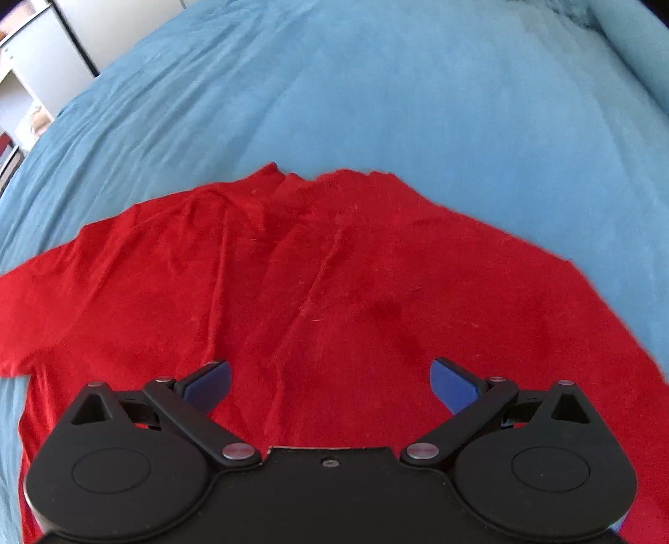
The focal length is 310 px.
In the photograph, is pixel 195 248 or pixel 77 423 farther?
pixel 195 248

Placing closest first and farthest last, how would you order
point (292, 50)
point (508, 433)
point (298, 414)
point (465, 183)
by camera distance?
point (508, 433)
point (298, 414)
point (465, 183)
point (292, 50)

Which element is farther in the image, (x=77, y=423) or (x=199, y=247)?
(x=199, y=247)

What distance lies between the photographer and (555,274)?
0.500ft

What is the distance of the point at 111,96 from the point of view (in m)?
0.354

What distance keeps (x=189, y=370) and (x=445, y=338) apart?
5.65 inches

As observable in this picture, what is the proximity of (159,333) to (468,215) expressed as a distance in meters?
0.211

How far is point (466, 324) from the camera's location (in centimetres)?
15.3

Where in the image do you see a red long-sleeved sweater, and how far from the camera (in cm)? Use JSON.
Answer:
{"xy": [326, 285], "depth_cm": 17.4}

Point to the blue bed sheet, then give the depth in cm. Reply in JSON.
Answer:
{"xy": [376, 92], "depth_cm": 24.5}

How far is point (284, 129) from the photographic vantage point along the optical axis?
0.238 m

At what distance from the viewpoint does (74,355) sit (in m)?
0.182

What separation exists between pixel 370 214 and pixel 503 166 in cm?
11.3

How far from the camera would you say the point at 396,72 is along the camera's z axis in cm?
25.8

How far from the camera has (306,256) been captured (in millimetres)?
183

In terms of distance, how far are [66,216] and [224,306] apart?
262 mm

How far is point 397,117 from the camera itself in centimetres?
22.7

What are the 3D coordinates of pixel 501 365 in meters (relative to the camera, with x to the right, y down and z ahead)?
(0.087, 0.038, 0.142)

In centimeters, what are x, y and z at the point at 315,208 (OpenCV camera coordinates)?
(-1.0, -5.3, 19.6)
